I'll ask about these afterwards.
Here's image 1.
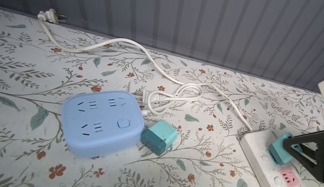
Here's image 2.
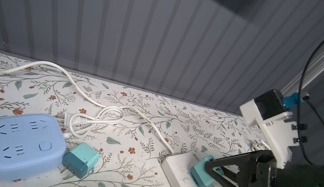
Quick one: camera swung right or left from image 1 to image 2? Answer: right
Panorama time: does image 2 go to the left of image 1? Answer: no
